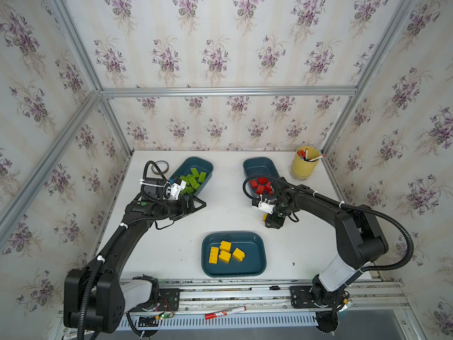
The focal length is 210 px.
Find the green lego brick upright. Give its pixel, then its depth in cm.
(201, 178), 109.5 cm
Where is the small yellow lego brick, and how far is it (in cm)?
(224, 256), 82.2 cm
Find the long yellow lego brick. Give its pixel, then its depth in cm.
(214, 252), 84.7 cm
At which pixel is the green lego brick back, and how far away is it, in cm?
(194, 170), 112.2 cm
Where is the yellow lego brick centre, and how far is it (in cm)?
(225, 245), 85.1 cm
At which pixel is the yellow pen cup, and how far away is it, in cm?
(301, 168), 102.5 cm
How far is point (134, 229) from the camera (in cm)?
51.4
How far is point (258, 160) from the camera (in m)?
1.11
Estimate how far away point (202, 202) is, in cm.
75.1
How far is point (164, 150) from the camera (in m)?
1.25
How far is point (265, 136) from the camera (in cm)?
122.0
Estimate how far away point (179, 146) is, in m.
1.25
